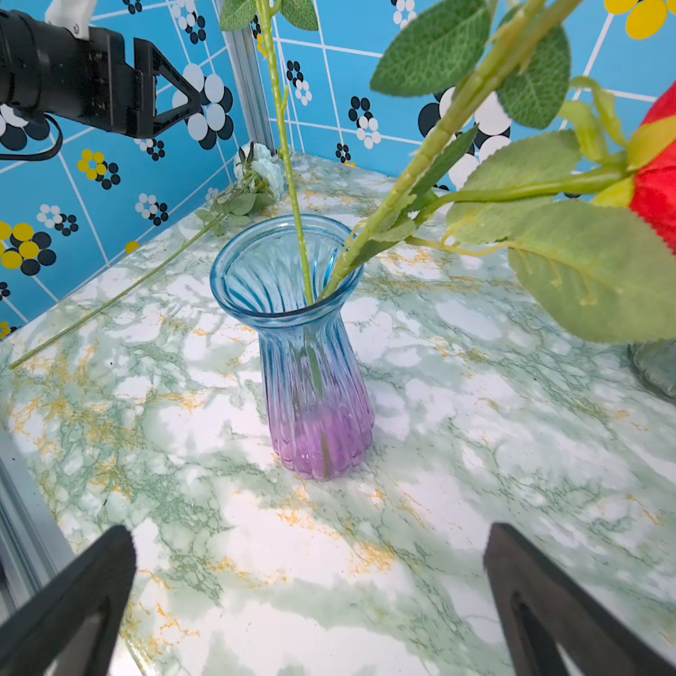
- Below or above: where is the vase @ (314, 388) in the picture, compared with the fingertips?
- Above
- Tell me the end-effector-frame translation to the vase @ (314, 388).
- Right 0.4 inches, down 3.0 inches, forward 6.8 inches
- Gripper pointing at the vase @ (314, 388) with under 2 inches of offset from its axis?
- No
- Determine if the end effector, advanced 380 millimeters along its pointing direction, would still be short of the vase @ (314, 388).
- No
